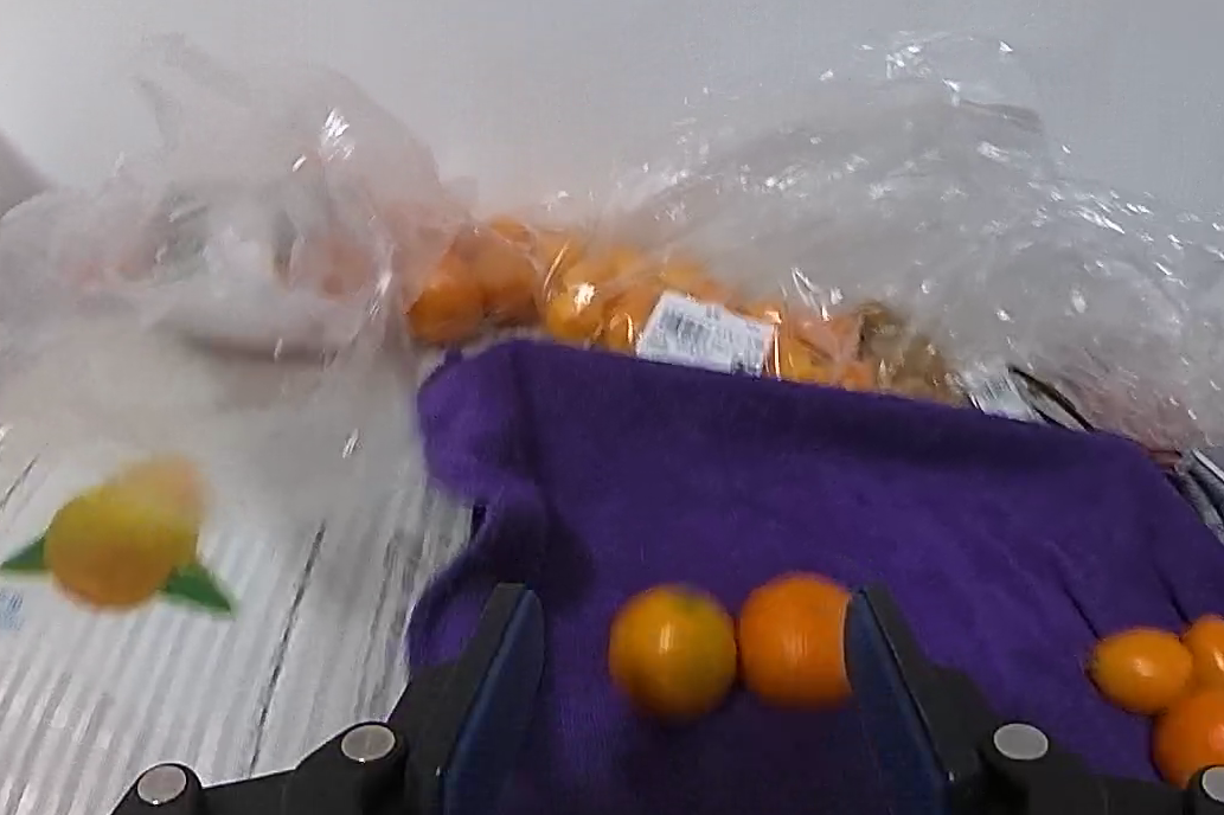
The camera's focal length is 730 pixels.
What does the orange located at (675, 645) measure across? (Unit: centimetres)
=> 3
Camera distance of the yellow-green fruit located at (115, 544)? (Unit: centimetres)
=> 17
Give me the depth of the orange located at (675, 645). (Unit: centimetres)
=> 18
